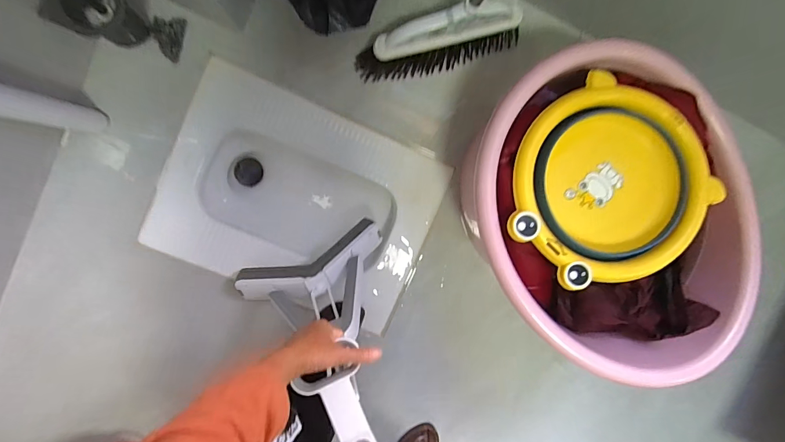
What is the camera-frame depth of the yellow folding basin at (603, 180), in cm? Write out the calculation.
Opposite edges: (678, 110), (542, 254)
Actual span across the view ≈ 31.3 cm
Span in the image = √((678 - 542)² + (254 - 110)²) = 198 px
Focal length ≈ 390 px
Distance from the camera = focal length · actual span / span in the image = 390 · 31.3 / 198 = 61.7 cm
